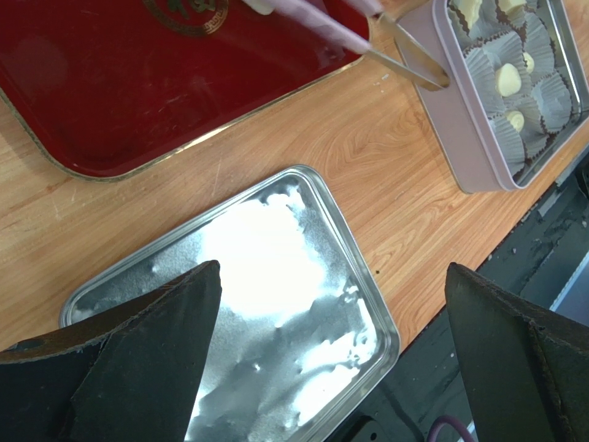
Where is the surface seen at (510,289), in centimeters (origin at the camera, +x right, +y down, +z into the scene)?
(23.6, 7.5, 41.2)

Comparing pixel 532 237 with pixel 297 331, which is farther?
pixel 532 237

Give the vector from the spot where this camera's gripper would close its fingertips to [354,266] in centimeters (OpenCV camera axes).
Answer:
(3.4, 1.6, 16.8)

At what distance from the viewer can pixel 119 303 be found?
0.786 ft

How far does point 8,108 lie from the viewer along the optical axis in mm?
210

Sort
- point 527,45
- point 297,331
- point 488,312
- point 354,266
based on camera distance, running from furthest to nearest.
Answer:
point 527,45, point 354,266, point 297,331, point 488,312

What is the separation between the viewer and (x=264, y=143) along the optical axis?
286mm

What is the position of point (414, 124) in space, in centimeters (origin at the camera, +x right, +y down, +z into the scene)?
(10.9, -8.7, 35.3)

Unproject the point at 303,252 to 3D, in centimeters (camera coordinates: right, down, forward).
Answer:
(0.7, 2.3, 29.6)

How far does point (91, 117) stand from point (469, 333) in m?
0.23

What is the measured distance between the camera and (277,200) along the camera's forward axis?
0.29 meters

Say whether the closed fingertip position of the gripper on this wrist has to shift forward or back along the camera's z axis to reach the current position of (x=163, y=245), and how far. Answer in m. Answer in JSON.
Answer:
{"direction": "forward", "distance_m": 0.103}

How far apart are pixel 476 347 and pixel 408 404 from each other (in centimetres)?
26.6

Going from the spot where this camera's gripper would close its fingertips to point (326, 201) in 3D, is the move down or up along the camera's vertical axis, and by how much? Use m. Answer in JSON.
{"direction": "up", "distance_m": 0.035}

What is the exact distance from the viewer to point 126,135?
24.4 cm

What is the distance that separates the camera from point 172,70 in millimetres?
256

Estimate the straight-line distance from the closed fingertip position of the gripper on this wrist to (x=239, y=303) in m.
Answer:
0.14

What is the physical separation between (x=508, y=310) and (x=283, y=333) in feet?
0.70

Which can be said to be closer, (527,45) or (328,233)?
(328,233)

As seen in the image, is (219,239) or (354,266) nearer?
(219,239)

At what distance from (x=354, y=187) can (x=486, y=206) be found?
170mm

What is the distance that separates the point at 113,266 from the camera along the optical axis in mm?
237

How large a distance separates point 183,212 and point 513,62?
35.0cm

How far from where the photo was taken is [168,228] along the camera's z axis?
25.5 centimetres

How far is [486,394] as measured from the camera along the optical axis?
0.340 ft

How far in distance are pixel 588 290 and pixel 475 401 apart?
1.670 ft

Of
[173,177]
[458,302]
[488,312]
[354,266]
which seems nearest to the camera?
[488,312]
